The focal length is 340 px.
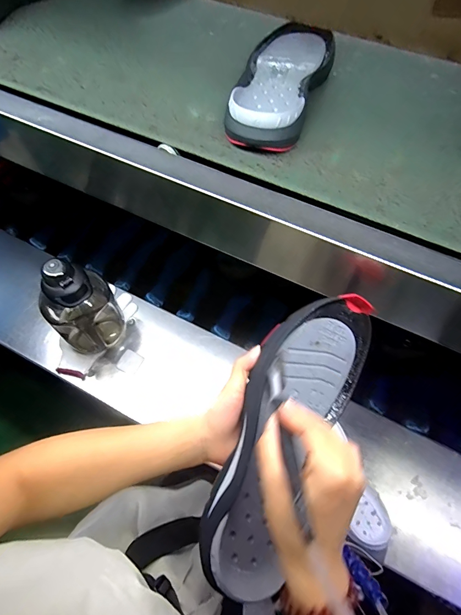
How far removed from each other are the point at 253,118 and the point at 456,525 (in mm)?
687

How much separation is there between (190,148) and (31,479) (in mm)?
372

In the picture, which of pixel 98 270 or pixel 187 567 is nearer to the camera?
pixel 187 567

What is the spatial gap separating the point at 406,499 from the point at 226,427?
1.453 ft

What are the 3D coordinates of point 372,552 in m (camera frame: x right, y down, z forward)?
(0.229, 0.393, 0.547)

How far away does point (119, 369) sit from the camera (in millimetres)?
653

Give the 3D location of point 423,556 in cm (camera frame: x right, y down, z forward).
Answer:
(30.7, 39.6, 54.0)

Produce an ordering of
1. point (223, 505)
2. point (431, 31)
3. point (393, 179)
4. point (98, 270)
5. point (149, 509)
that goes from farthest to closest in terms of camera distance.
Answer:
point (98, 270) → point (149, 509) → point (393, 179) → point (223, 505) → point (431, 31)

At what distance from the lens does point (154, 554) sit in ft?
1.19

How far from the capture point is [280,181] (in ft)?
1.28

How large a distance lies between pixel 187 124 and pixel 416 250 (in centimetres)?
30.6

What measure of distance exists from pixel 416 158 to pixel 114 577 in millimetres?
500

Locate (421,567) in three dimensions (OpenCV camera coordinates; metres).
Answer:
(0.300, 0.408, 0.534)

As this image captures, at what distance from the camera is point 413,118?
1.451 feet

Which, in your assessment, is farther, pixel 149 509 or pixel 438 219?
pixel 149 509

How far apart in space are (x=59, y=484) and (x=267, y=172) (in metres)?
0.38

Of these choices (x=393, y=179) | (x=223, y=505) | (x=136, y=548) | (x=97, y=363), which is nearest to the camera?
(x=223, y=505)

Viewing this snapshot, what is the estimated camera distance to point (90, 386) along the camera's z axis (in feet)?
2.12

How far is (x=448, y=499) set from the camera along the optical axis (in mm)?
571

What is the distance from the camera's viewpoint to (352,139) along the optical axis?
0.42 meters

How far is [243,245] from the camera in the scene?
0.71 m

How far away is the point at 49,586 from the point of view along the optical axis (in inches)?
7.84

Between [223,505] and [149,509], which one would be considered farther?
[149,509]
